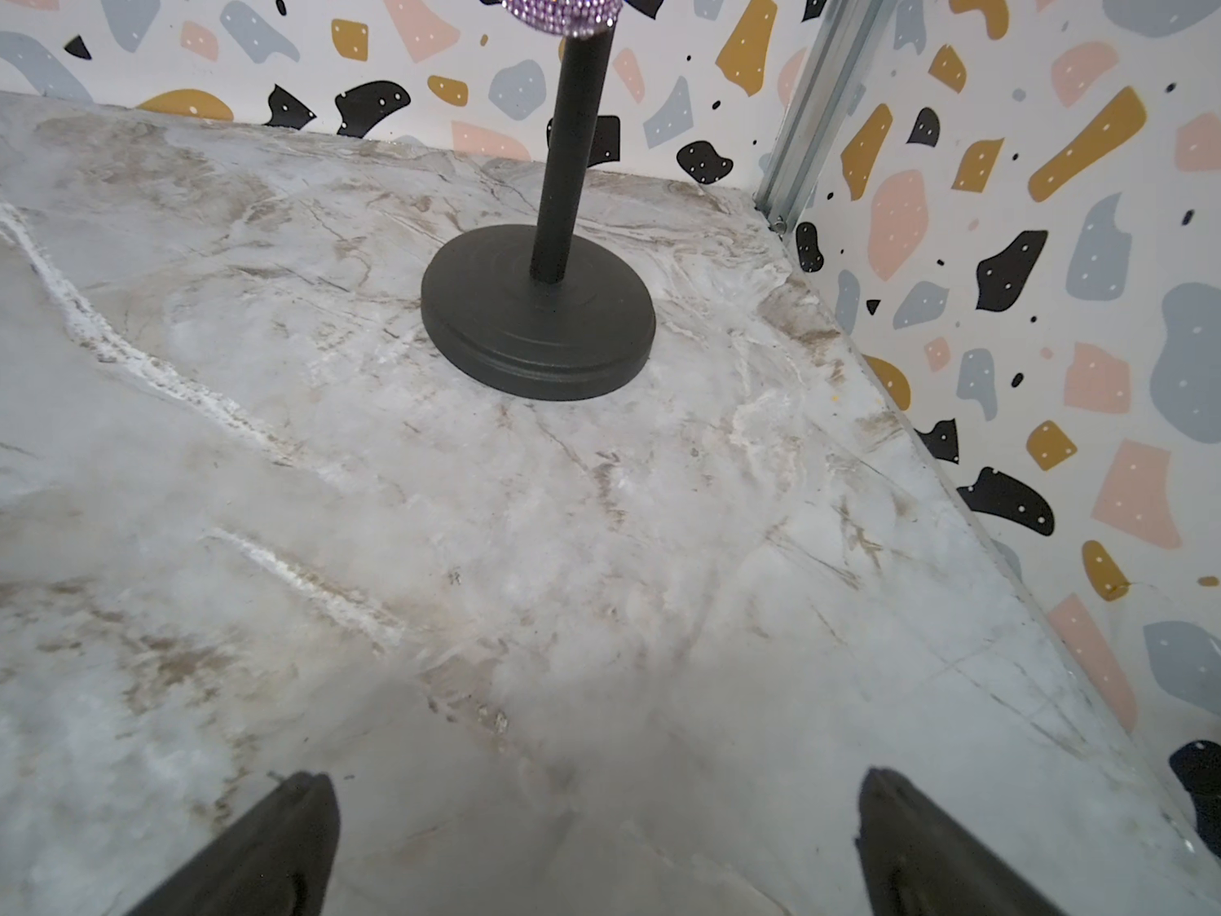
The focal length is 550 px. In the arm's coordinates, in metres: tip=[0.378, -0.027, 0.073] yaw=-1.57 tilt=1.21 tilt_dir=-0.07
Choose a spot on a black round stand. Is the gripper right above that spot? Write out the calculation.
Black round stand: at (539, 323)
Going straight down, the gripper lands at: (558, 869)
Gap right in the image ≈ -0.022 m
Gap up in the image ≈ 0.184 m
Image right, in the arm's axes = (cos(yaw), sin(yaw)) = (cos(-1.57), sin(-1.57)) = (0.001, -1.000)
Image up, in the arm's axes = (-sin(yaw), cos(yaw)) = (1.000, 0.001)
Move = gap right × image right + gap up × image up = -0.022 × (0.001, -1.000) + 0.184 × (1.000, 0.001) = (0.184, 0.022) m
New position = tip + move = (0.378, -0.027) + (0.184, 0.022) = (0.562, -0.005) m
Length of the move = √(0.184² + 0.022²) = 0.185 m
Lined up (within 0.02 m)? 0.185 ≥ 0.02, so no
